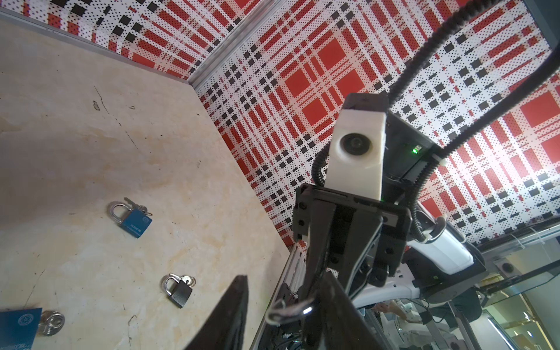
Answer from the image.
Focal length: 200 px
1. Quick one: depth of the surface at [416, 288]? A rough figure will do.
I'd say 16 inches.
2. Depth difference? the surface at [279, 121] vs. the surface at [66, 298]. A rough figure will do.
That's about 20 inches.
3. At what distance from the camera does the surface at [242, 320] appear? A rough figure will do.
Estimated at 3 inches.
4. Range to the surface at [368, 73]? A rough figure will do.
Around 25 inches.
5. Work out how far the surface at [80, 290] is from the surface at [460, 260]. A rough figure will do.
Around 23 inches.
